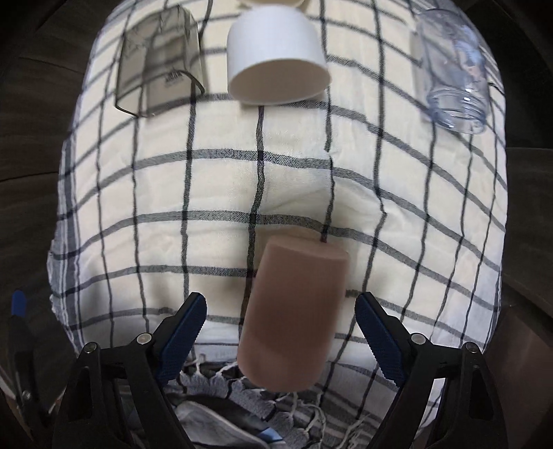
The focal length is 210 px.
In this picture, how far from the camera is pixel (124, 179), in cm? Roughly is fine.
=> approximately 16 centimetres
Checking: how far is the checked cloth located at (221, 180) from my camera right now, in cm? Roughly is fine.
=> approximately 16 centimetres
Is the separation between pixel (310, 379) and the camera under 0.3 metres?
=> yes
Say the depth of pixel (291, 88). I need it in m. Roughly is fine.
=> approximately 0.12 metres
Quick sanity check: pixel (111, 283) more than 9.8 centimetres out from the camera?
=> yes
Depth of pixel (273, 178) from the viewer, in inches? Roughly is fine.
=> approximately 6 inches
